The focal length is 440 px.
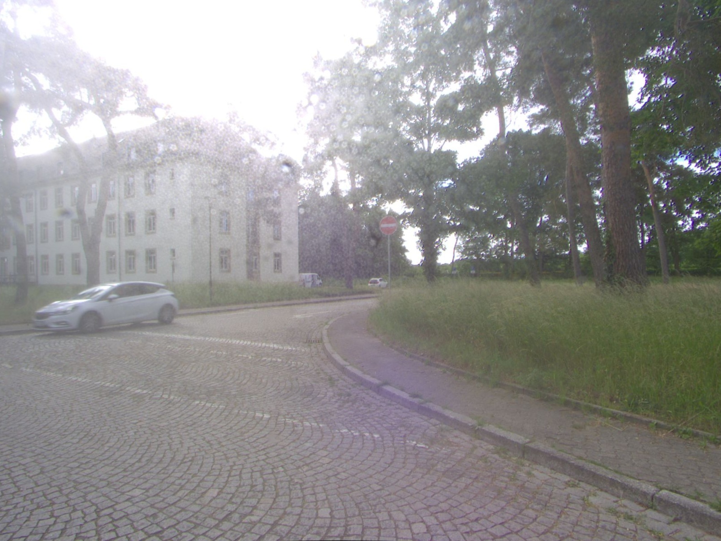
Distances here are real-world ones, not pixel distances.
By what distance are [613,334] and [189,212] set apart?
37.6 m

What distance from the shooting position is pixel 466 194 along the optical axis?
1635 cm

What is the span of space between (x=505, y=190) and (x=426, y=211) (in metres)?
5.97

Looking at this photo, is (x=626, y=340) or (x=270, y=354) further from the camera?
(x=270, y=354)

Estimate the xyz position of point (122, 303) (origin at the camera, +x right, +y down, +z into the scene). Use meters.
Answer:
(-7.31, 0.96, 13.20)

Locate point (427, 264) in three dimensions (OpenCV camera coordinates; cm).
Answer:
(291, -25, 1954)

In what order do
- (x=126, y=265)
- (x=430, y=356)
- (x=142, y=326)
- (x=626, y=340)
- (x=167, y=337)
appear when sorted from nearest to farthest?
1. (x=626, y=340)
2. (x=430, y=356)
3. (x=167, y=337)
4. (x=142, y=326)
5. (x=126, y=265)

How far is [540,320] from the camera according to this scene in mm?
6475

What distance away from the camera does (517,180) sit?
19.3m

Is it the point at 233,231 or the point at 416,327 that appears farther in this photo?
the point at 233,231

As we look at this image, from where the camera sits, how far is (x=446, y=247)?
17.5 meters

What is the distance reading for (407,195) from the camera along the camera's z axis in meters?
18.4

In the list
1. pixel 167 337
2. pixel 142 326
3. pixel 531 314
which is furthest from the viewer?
pixel 142 326

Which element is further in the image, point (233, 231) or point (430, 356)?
point (233, 231)

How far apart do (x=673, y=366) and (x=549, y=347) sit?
133 centimetres

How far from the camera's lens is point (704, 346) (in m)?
5.06

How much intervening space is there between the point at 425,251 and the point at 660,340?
14.0 m

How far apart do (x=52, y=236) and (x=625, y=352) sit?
56.6 meters

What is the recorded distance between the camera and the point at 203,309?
2018cm

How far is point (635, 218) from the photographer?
9.79m

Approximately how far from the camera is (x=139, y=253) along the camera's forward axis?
41219mm

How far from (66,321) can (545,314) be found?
1227 centimetres

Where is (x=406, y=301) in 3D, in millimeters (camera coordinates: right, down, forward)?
(1108, 715, 10724)
